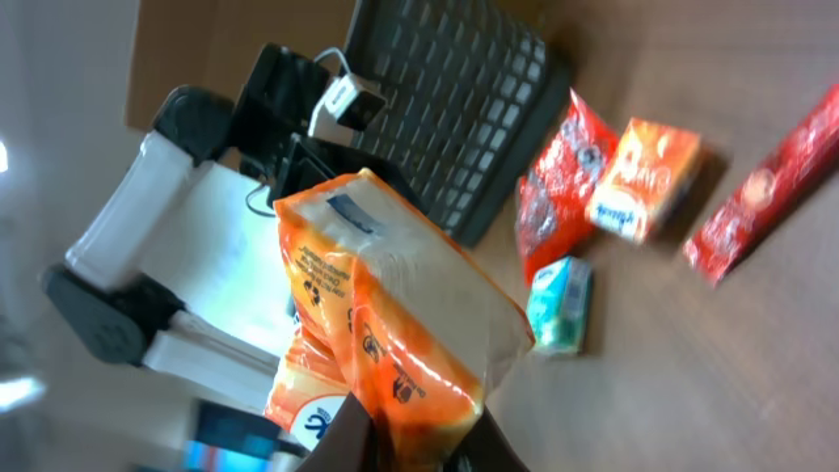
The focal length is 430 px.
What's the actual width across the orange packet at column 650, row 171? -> Around 0.051m.
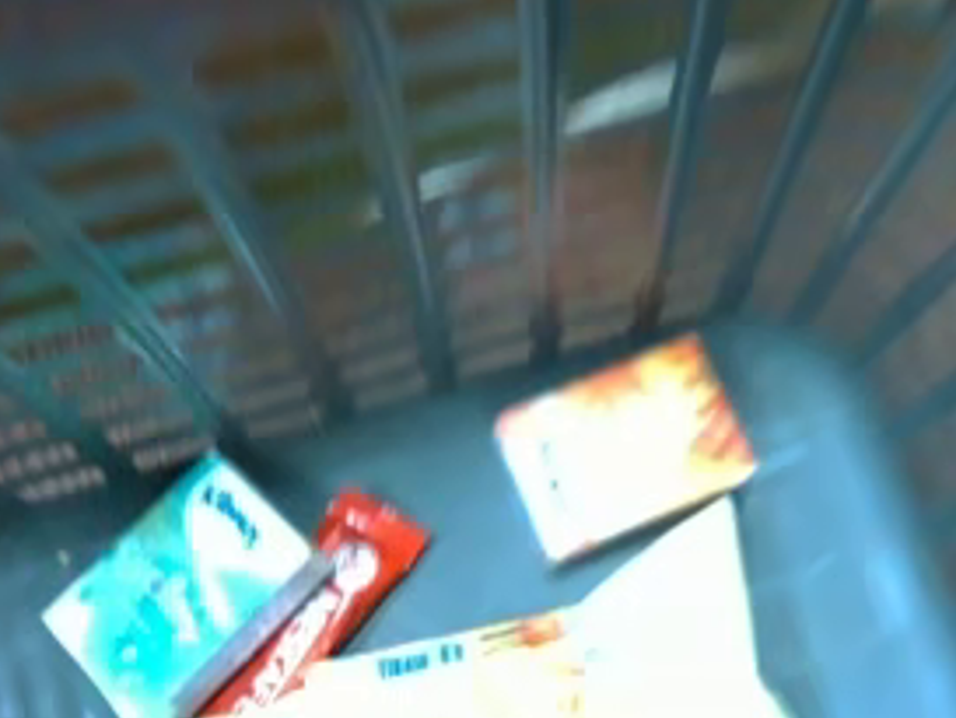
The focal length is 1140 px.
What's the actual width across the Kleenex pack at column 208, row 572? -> Around 0.072m.
